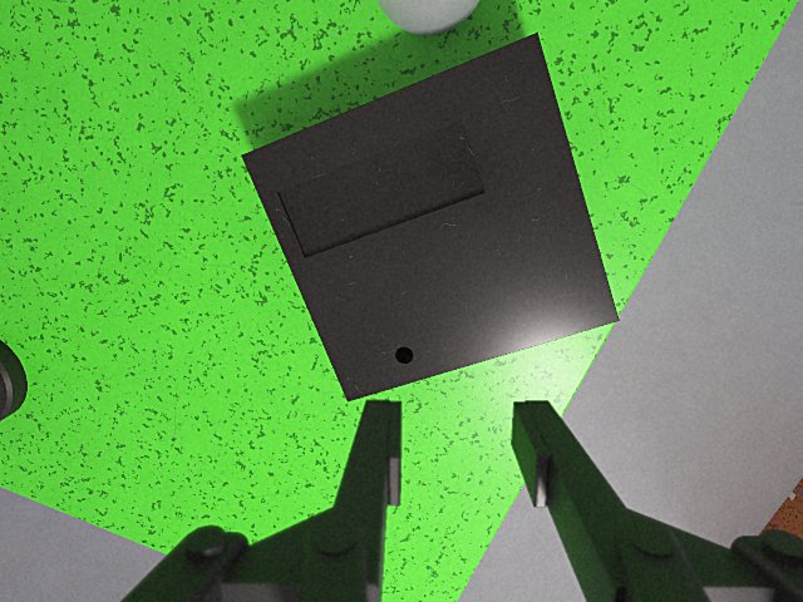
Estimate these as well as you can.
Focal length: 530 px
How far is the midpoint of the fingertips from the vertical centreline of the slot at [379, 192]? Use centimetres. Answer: 6
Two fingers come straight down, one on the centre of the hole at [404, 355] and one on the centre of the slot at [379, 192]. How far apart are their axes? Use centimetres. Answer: 12
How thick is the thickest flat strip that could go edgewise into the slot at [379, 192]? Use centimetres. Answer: 5
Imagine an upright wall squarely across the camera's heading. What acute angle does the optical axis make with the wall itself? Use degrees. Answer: 18
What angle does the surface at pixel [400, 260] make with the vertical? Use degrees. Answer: 90
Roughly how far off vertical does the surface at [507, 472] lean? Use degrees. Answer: 90
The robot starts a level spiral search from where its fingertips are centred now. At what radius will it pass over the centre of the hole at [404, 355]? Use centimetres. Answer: 10
